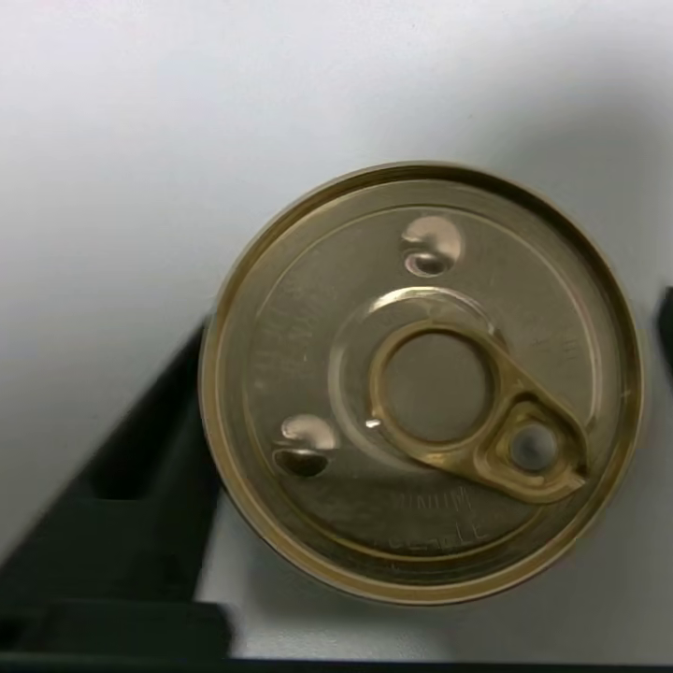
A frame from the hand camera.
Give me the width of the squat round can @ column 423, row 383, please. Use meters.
~0.068 meters
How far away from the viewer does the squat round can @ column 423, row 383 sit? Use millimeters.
~95 millimeters
